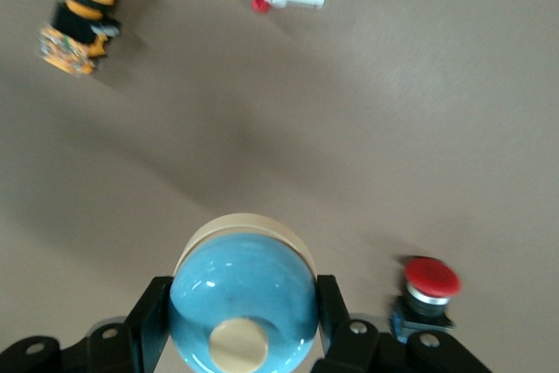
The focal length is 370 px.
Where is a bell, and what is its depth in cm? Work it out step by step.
Position in the image: (243, 304)
Endpoints: (170, 299), (316, 299)
Size in the image = 316 - 170 = 146 px
True size ~ 5.4 cm
Distance = focal length * true size / size in the image = 370 * 5.4 / 146 = 13.7 cm
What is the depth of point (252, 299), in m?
0.127
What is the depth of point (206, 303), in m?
0.128
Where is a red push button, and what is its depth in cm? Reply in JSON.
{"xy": [429, 291], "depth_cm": 26.2}
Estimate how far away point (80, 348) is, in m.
0.115
